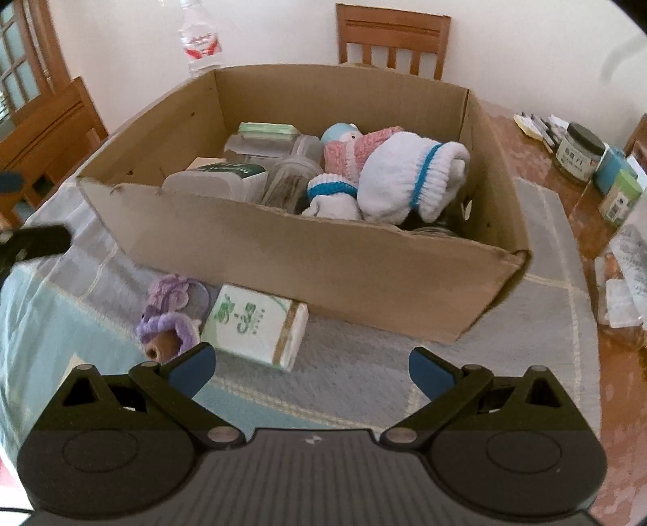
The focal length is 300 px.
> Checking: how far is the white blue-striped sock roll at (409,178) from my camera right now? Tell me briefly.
Depth: 17.3 cm.
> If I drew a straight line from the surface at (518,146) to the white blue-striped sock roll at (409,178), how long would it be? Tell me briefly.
35.4 cm
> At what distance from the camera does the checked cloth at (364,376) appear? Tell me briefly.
Approximately 18.7 cm.
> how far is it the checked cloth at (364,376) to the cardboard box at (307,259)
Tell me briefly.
Looks like 9.0 cm.
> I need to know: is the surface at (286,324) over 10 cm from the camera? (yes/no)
Yes
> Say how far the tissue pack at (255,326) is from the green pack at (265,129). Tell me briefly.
Approximately 21.5 cm.
